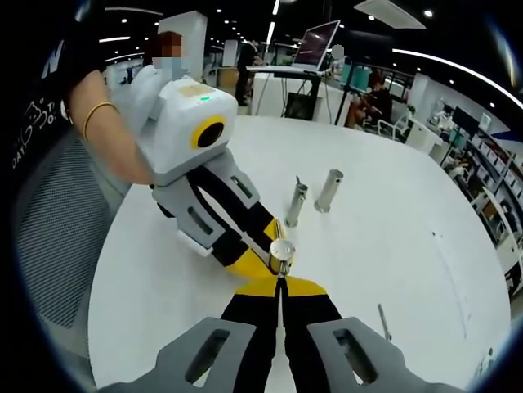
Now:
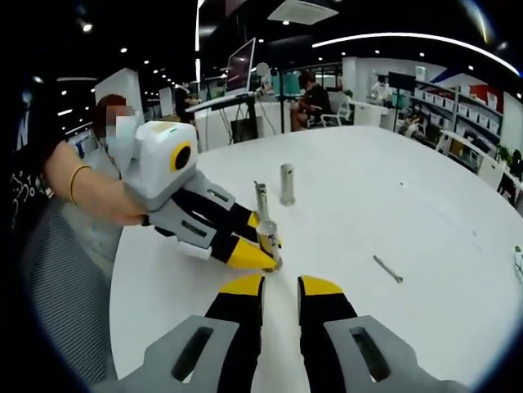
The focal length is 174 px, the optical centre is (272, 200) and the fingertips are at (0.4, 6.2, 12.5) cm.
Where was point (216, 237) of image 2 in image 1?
[222, 237]
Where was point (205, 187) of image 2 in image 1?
[230, 171]
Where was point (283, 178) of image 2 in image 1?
[327, 183]
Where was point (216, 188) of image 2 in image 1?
[242, 177]
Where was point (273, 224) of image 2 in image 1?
[291, 248]
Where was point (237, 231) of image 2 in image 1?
[250, 233]
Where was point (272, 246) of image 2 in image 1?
[281, 269]
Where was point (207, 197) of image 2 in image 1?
[228, 185]
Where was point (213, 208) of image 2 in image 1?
[232, 200]
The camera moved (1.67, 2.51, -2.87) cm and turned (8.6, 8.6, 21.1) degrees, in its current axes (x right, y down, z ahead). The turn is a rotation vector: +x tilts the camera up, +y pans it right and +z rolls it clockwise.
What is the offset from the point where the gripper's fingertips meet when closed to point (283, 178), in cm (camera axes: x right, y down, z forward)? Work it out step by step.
Match in image 1: (327, 183)
Lens distortion: too large to triangulate
Depth by eye ≈ 25.9 cm
Right of the camera = (x - centre x) × depth / focal length = (283 - 272) × 25.9 / 174 = 1.6 cm
Down from the camera = (y - centre y) × depth / focal length = (178 - 200) × 25.9 / 174 = -3.3 cm
Offset = (right, down, depth) - fingertips = (1.6, -3.3, 25.9) - (0.4, 6.2, 12.5) = (1.2, -9.5, 13.4) cm
If I closed now, would that point be between the fingertips? no
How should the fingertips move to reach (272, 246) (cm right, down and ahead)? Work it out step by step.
Match in image 1: (281, 269)
Lens distortion: small
Without the rotation = (281, 269) rotated by (-8.6, -8.6, -21.1) degrees = (286, 296)
Shift in y = 296 - 246 = 50 px
Pixels from centre = 296 - 200 = 96 px
Depth = (focal length × move down - pixels from centre × move ahead) / shift = (174 × 2.51 - 96 × (-2.87)) / 50 = (436.74 - (-275.52)) / 50 = 712.26 / 50 = 14.2 cm
Right of the camera = (x - centre x) × depth / focal length = (272 - 272) × 14.2 / 174 = 0.0 cm
Down from the camera = (y - centre y) × depth / focal length = (246 - 200) × 14.2 / 174 = 3.8 cm
Offset = (right, down, depth) - fingertips = (0.0, 3.8, 14.2) - (0.4, 6.2, 12.5) = (-0.4, -2.4, 1.7) cm
If I closed now, would that point be between the fingertips? no
